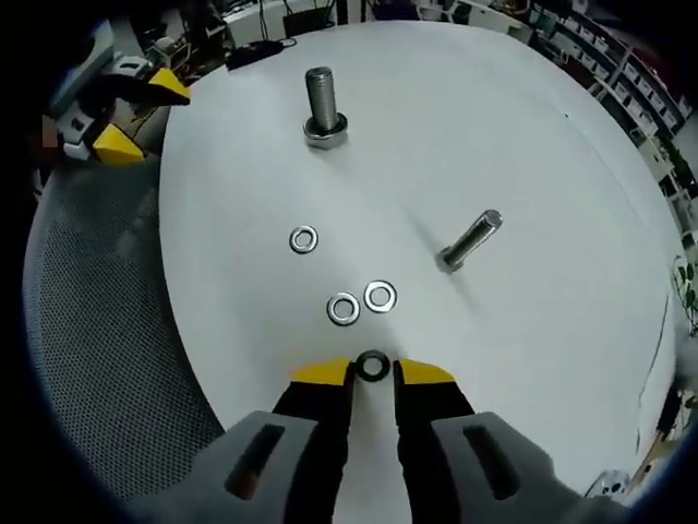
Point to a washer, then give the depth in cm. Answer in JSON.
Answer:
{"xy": [373, 366], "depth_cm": 12.3}

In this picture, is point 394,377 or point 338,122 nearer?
point 394,377

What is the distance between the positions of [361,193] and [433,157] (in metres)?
0.071

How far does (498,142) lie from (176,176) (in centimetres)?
34.2

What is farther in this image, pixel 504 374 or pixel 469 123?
pixel 469 123

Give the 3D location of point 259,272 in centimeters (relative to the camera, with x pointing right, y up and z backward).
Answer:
(-6.9, -0.8, -14.2)

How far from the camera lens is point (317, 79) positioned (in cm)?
11.4

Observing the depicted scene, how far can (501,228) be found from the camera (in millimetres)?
150

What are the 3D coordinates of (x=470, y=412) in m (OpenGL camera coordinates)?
(0.038, -0.054, -0.063)

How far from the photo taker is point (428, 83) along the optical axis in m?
0.214

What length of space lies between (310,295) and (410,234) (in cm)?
7.5

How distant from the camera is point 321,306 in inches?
5.31

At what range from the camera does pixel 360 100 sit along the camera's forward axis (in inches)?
7.78

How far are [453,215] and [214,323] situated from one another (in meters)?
0.185

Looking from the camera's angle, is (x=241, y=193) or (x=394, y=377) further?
(x=241, y=193)

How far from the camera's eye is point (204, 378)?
0.118 meters

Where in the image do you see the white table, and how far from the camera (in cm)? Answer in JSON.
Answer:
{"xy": [524, 164], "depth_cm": 17.3}

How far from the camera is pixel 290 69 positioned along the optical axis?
9.29 inches

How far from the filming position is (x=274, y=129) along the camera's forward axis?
0.187m
